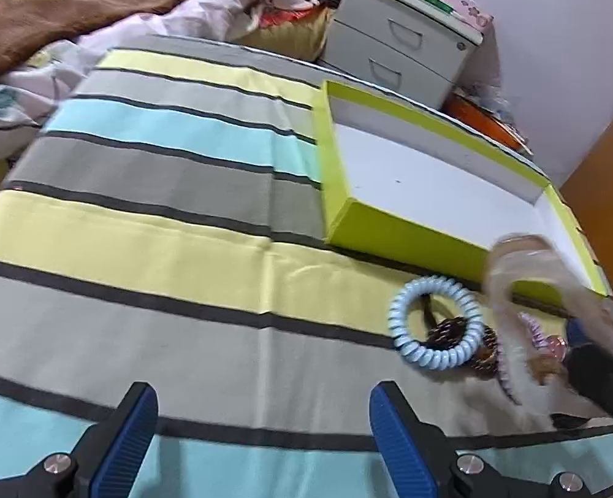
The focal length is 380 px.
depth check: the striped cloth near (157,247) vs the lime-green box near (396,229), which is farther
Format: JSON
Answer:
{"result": "lime-green box"}
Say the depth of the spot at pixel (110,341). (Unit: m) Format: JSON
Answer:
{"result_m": 0.13}
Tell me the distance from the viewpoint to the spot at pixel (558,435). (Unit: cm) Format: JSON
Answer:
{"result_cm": 19}
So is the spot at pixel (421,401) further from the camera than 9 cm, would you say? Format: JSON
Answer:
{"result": true}
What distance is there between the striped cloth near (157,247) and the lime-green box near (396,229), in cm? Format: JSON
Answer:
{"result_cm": 12}
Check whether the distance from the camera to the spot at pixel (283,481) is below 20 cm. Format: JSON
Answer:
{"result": true}
